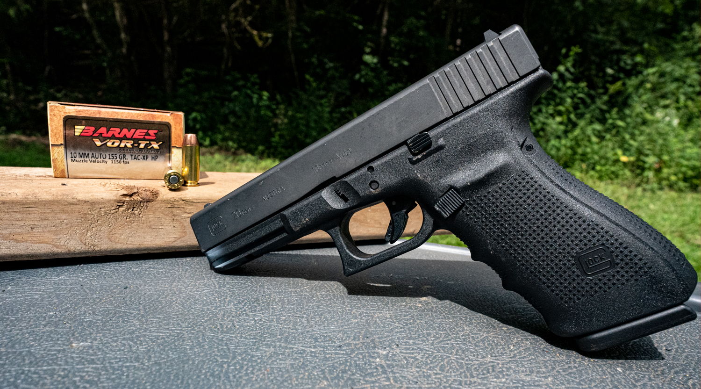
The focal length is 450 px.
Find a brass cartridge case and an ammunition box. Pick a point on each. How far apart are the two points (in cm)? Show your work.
Brass cartridge case: pixel (190, 160), depth ≈ 28.4 cm
Ammunition box: pixel (114, 141), depth ≈ 27.5 cm
Difference across the image ≈ 4.4 cm
Depth difference = 28.4 - 27.5 = 0.9 cm
Total distance = sqrt(difference across the image^2 + depth difference^2) = sqrt(4.4^2 + 0.9^2) = 4.5 cm
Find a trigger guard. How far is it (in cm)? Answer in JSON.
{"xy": [372, 260], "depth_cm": 21.7}
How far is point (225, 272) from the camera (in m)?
0.250
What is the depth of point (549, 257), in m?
0.188
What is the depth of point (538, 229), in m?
0.188
